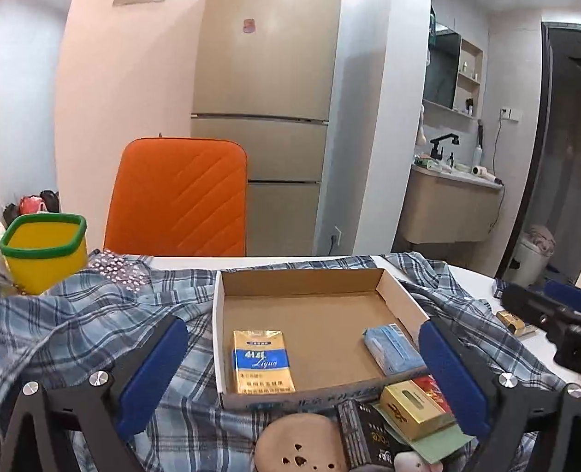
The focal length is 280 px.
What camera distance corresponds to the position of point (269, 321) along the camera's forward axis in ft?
1.093

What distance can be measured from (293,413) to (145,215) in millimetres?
585

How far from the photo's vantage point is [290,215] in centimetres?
115.2

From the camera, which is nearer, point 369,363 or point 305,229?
point 369,363

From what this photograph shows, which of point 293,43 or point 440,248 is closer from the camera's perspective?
point 293,43

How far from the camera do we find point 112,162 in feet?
4.339

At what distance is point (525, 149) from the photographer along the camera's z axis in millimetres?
1364

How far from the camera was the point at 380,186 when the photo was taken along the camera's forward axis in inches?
50.25

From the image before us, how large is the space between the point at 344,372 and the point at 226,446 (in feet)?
0.473

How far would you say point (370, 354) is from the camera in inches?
11.63

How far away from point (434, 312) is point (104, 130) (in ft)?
5.445

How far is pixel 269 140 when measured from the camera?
3.306 feet

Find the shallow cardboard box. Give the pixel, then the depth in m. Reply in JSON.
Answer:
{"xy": [228, 298], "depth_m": 0.361}

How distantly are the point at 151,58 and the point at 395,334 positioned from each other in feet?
5.229

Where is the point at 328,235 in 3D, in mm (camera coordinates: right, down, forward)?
(226, -1, 1696)

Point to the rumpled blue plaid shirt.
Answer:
(49,336)

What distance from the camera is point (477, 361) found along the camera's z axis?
69mm

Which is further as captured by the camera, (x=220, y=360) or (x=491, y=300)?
(x=491, y=300)

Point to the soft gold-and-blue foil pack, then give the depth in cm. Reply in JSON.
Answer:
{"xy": [262, 361], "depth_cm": 25.2}

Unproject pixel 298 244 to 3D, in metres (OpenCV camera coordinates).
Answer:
(0.033, 0.039, 1.220)
